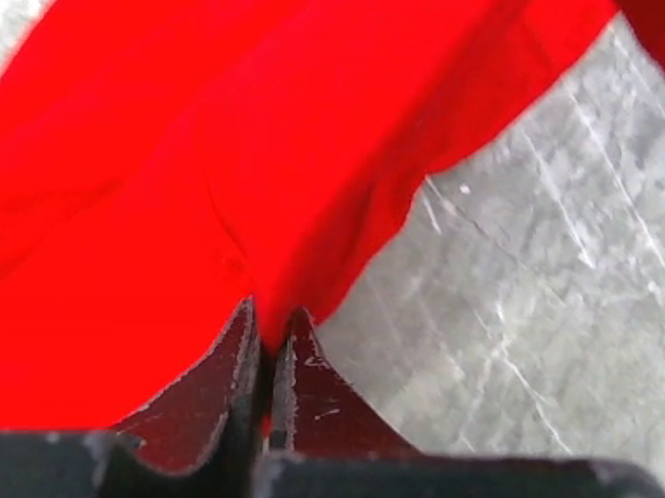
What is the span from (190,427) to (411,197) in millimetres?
212

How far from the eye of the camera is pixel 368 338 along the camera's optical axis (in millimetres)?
265

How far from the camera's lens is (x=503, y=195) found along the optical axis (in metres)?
0.288

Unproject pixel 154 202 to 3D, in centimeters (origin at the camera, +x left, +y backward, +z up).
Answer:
(6.2, -23.3, 1.6)

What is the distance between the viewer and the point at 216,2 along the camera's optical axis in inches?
10.74

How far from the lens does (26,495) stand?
32 mm

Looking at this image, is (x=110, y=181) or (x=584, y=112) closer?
(x=110, y=181)

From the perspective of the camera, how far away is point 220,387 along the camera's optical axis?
9.5cm

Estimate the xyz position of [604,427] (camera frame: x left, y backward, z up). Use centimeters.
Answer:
(-10.2, -26.0, -6.7)

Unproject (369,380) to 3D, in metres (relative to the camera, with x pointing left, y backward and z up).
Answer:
(-0.014, -0.260, -0.050)

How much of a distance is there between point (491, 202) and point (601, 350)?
7.2cm

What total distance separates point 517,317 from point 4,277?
0.191 meters

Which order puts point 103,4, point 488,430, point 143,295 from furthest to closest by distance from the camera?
point 103,4 > point 488,430 > point 143,295

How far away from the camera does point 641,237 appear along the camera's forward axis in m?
0.285

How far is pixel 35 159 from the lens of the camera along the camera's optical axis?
0.746 ft

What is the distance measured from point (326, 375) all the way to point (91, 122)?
0.564ft

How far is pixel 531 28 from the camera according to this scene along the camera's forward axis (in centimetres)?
29.9

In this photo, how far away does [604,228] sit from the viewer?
28.6 centimetres

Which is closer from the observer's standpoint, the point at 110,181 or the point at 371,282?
the point at 110,181

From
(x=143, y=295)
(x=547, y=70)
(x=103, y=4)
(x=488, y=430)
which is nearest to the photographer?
(x=143, y=295)

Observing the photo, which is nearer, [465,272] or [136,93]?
[136,93]

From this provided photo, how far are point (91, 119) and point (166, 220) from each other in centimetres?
4.7

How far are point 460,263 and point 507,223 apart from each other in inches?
1.07
